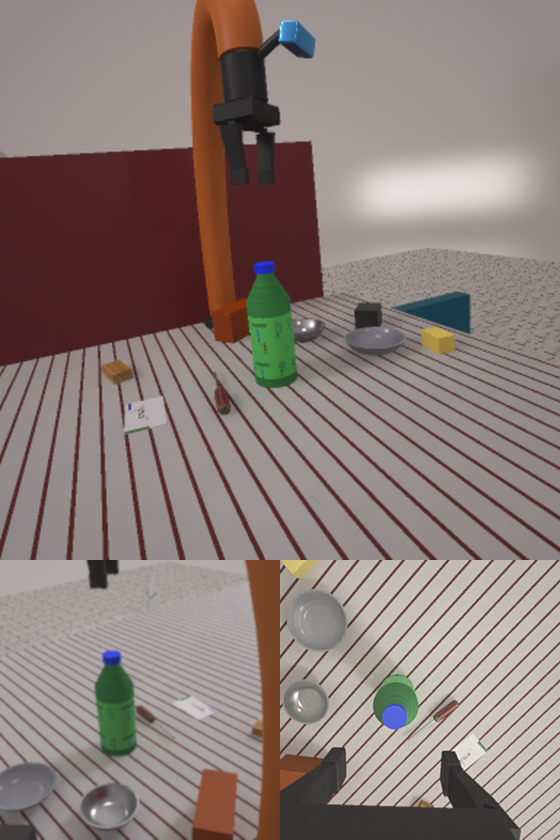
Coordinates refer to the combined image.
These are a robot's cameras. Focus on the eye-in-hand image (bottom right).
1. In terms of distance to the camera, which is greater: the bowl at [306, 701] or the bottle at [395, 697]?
Looks like the bowl.
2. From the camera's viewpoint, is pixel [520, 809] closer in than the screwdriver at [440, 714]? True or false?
false
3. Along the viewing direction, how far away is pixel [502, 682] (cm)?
That's 46.8 cm.
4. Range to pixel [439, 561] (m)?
Maybe 0.411 m.
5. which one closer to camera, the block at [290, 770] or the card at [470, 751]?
Should be the block.
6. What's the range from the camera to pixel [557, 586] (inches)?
The depth is 17.2 in.
